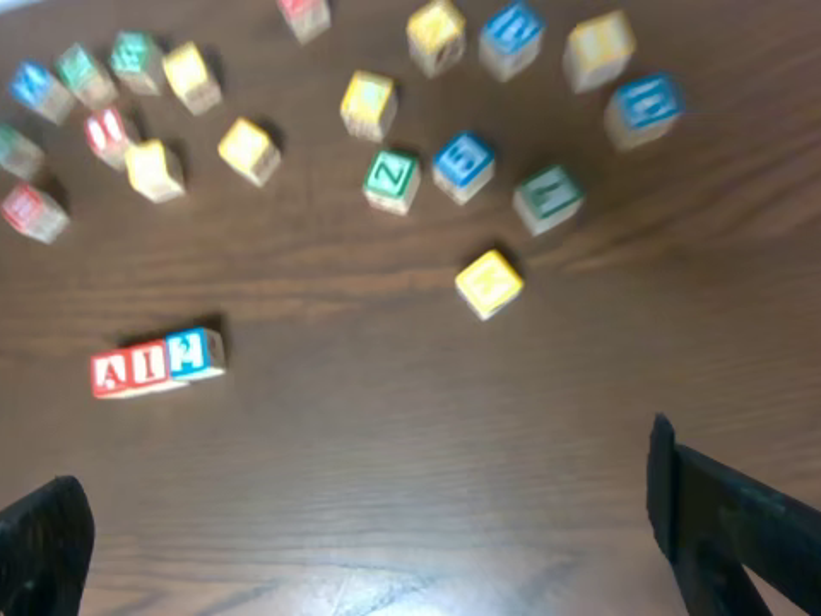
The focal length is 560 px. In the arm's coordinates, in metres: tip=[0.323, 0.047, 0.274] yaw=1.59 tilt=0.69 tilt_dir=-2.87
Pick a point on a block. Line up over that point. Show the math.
Block: pixel (488, 281)
Where the gripper would land: (442, 458)
Offset right in the image ≈ 0.034 m
Offset up in the image ≈ 0.109 m
Image right, in the arm's axes = (cos(yaw), sin(yaw)) = (cos(1.59), sin(1.59)) = (-0.019, 1.000)
Image up, in the arm's axes = (-sin(yaw), cos(yaw)) = (-1.000, -0.019)
Move = offset right × image right + offset up × image up = 0.034 × (-0.019, 1.000) + 0.109 × (-1.000, -0.019) = (-0.110, 0.032) m
New position = tip + move = (0.323, 0.047) + (-0.110, 0.032) = (0.213, 0.079) m
Distance to move = √((-0.110)² + 0.032²) = 0.115 m
Lined up to begin with (within 0.02 m)? 0.115 ≥ 0.02, so no
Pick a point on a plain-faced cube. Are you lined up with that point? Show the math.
Plain-faced cube: pixel (602, 40)
Where the gripper would land: (442, 458)
Offset right in the image ≈ 0.117 m
Offset up in the image ≈ 0.270 m
Image right, in the arm's axes = (cos(yaw), sin(yaw)) = (cos(1.59), sin(1.59)) = (-0.019, 1.000)
Image up, in the arm's axes = (-sin(yaw), cos(yaw)) = (-1.000, -0.019)
Move = offset right × image right + offset up × image up = 0.117 × (-0.019, 1.000) + 0.270 × (-1.000, -0.019) = (-0.272, 0.112) m
New position = tip + move = (0.323, 0.047) + (-0.272, 0.112) = (0.051, 0.159) m
Distance to move = √((-0.272)² + 0.112²) = 0.294 m
Lined up (within 0.02 m)? 0.294 ≥ 0.02, so no
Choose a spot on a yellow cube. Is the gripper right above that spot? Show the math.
Yellow cube: pixel (195, 88)
Where the gripper would land: (442, 458)
Offset right in the image ≈ -0.180 m
Offset up in the image ≈ 0.279 m
Image right, in the arm's axes = (cos(yaw), sin(yaw)) = (cos(1.59), sin(1.59)) = (-0.019, 1.000)
Image up, in the arm's axes = (-sin(yaw), cos(yaw)) = (-1.000, -0.019)
Move = offset right × image right + offset up × image up = -0.180 × (-0.019, 1.000) + 0.279 × (-1.000, -0.019) = (-0.276, -0.185) m
New position = tip + move = (0.323, 0.047) + (-0.276, -0.185) = (0.047, -0.138) m
Distance to move = √((-0.276)² + (-0.185)²) = 0.332 m
Lined up (within 0.02 m)? 0.332 ≥ 0.02, so no
